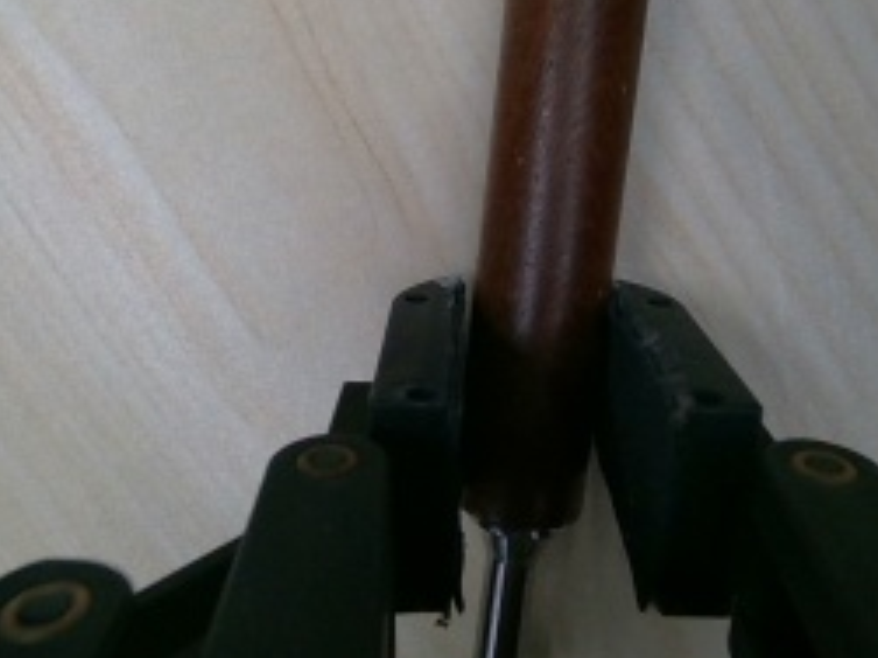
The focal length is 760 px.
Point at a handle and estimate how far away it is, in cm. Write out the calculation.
Position in the image: (571, 127)
Endpoints: (489, 184), (621, 200)
Apparent size = sqrt((621 - 489)**2 + (200 - 184)**2) = 133 px
Physical size ~ 1.4 cm
Distance = focal length * physical size / apparent size = 760 * 1.4 / 133 = 8.0 cm
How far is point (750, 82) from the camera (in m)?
0.110
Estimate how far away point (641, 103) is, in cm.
11.1
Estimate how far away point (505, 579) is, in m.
0.087
